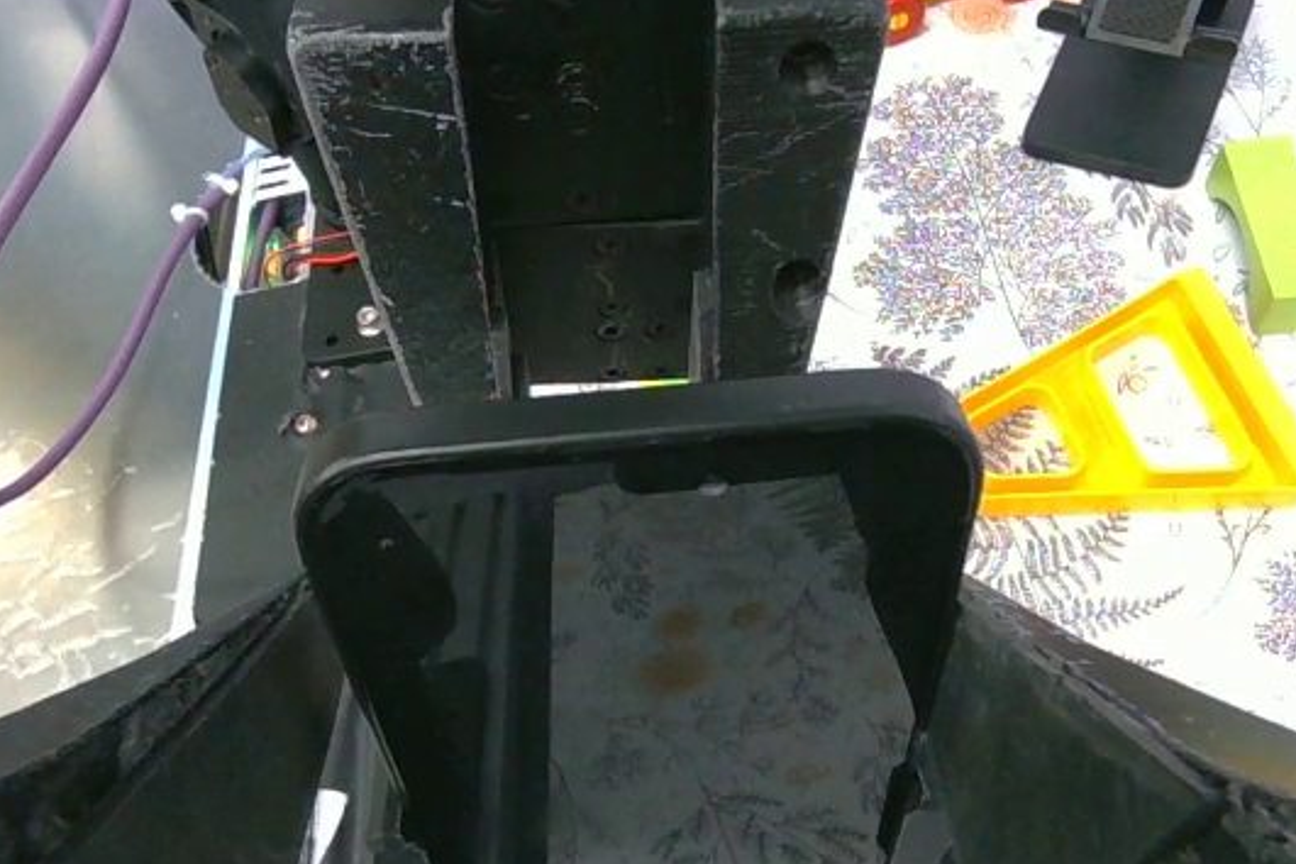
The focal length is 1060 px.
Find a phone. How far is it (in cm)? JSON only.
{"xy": [638, 577], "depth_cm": 11.9}
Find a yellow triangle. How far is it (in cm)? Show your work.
Position in the image: (1277, 474)
Edges: (1023, 514), (1266, 373)
Span in pixels = √((1266 − 1023)² + (514 − 373)²) = 281 px
Real span ≈ 9.9 cm
Depth = focal length × real span / span in pixels = 1060 × 9.9 / 281 = 37.3 cm
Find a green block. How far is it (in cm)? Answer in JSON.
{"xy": [1255, 174], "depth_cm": 40.0}
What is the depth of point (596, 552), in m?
0.12
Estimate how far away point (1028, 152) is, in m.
0.45
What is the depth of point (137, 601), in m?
0.44
